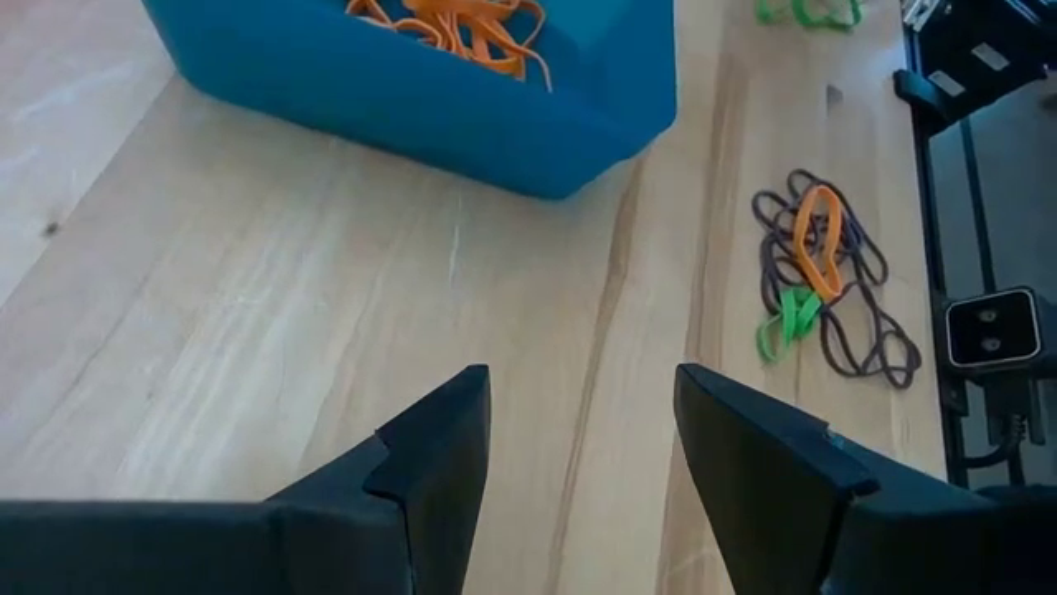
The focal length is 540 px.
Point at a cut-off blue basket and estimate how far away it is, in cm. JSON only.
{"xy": [284, 57], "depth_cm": 17.1}
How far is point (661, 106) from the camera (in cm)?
20.1
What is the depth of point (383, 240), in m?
0.21
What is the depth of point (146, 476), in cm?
15.5
